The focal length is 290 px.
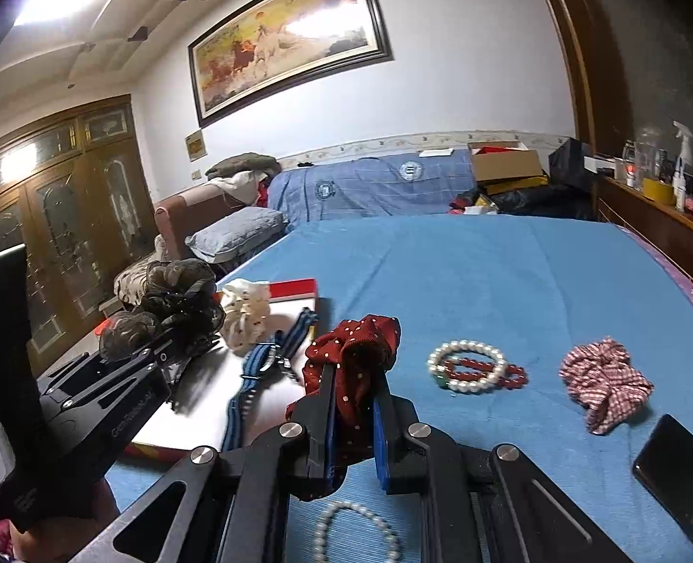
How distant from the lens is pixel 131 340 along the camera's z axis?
0.492ft

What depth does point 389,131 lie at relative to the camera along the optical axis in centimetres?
178.7

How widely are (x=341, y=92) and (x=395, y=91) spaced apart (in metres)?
0.394

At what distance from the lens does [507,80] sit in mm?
1267

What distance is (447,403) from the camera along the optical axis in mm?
213

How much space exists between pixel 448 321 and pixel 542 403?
0.147 metres

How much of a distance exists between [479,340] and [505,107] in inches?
71.86

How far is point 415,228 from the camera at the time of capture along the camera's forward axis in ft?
2.034

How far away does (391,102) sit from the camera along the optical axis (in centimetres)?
166.9

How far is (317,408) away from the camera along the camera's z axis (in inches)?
3.29

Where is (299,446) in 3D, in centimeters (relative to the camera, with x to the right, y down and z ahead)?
(-1.3, 4.5, 6.9)

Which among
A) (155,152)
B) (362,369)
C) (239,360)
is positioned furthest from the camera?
(155,152)

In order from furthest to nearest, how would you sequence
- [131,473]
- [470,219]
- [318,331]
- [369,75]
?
[369,75]
[470,219]
[318,331]
[131,473]

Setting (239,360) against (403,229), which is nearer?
(239,360)

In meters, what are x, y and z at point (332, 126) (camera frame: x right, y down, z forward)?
(-0.107, -1.152, 1.923)

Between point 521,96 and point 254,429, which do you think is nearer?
point 254,429

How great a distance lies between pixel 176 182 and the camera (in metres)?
2.878

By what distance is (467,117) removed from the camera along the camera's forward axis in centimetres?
152.0

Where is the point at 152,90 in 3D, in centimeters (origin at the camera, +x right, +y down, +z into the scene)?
(-238.1, -240.3, 234.2)

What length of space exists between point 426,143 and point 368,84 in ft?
1.933

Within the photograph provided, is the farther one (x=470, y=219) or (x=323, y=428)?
(x=470, y=219)

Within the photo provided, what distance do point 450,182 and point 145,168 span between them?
12.413ft

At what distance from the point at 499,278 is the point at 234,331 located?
0.357 meters
